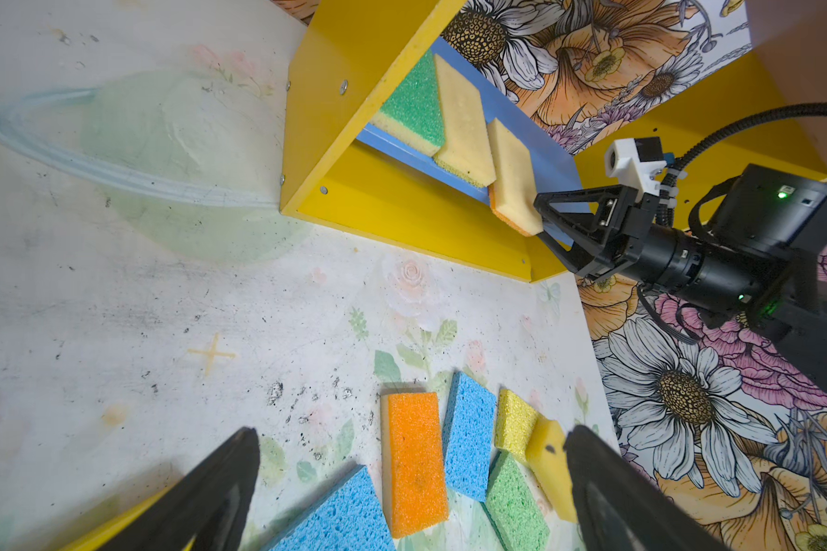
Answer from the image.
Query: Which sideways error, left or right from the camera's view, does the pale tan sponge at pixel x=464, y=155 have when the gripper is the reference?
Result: Right.
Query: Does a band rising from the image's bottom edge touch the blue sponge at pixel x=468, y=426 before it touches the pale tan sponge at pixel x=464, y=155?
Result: Yes.
